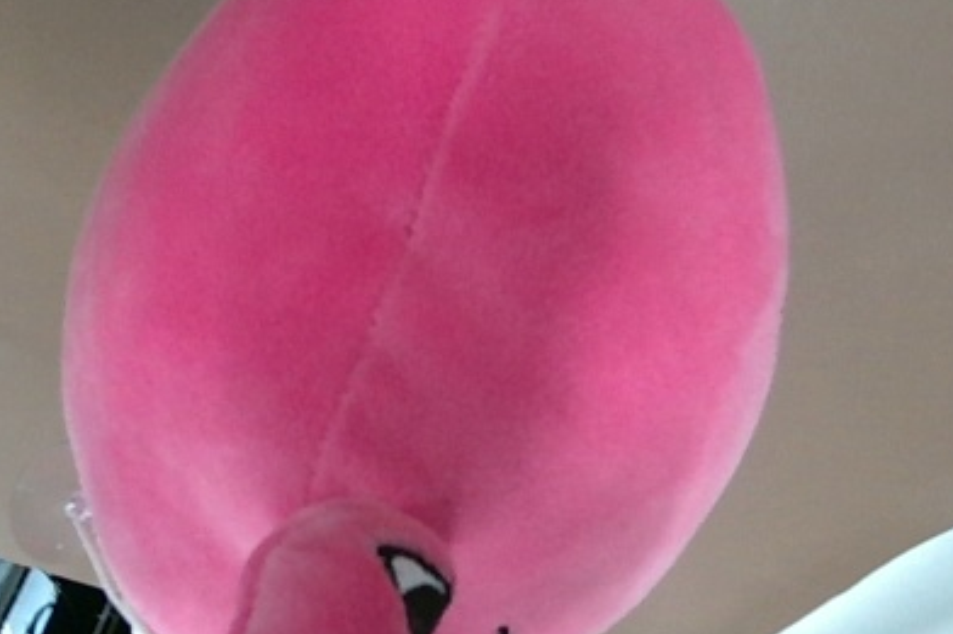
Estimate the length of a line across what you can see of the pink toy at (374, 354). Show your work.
True size ≈ 12.9 cm
Opposite edges: (130, 135), (642, 594)
Size in the image = √((642 - 130)² + (594 - 135)²) = 688 px
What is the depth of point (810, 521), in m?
0.79
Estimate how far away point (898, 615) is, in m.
0.90
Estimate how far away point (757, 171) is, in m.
0.17
